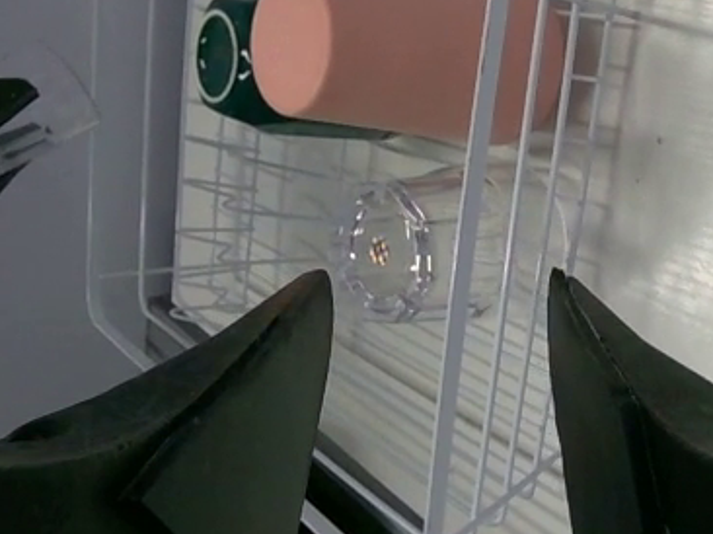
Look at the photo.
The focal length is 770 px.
How much left-right adjustment before the fingers are lined up with the salmon-pink tumbler at (373, 49)? No need to be exact. Answer: 0.03 m left
How far is the salmon-pink tumbler at (373, 49) in front of your fingers, counting only the direction they point? No need to be exact. Answer: 0.16 m
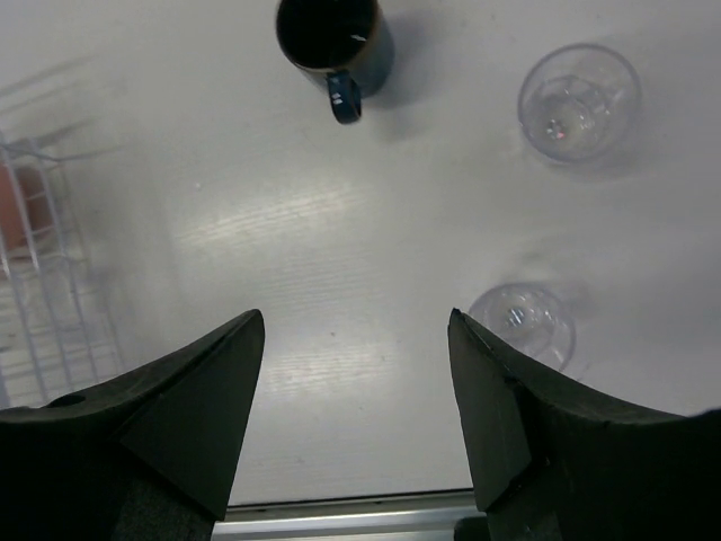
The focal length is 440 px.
How much left-right adjustment before the fingers are lined up with the dish rack at (59, 340)? No need to be exact. Answer: 0.29 m left
How far is the navy mug at (336, 40) in front of your fingers, counting only the direction they point? No need to be exact. Answer: 0.25 m
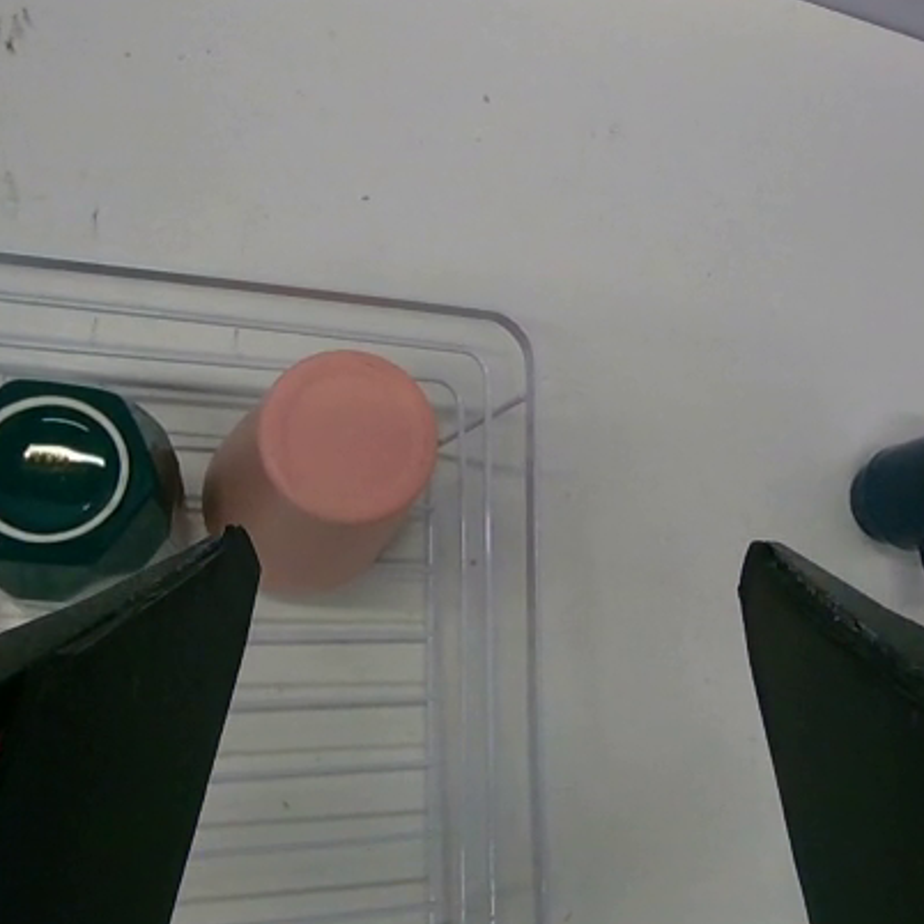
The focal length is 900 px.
How much left-right adjustment before the fingers are lined up with the dark teal mug at (54, 490)? No need to be exact. Answer: 0.14 m left
How far is the salmon-pink tumbler at (322, 467) in front of your fingers, counting only the direction they point? No need to be exact. Answer: 0.10 m
